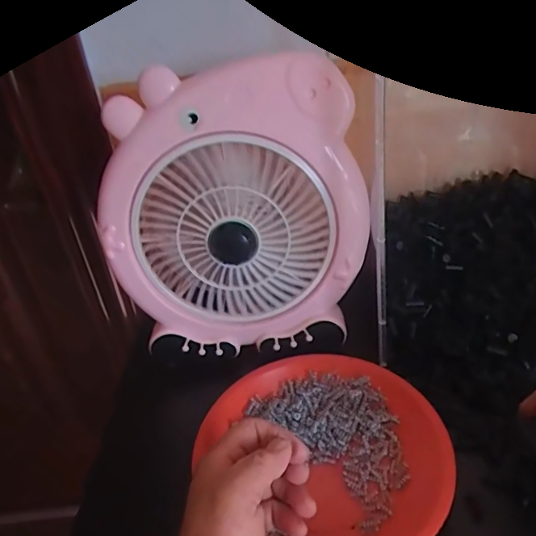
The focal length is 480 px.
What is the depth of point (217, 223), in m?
0.403
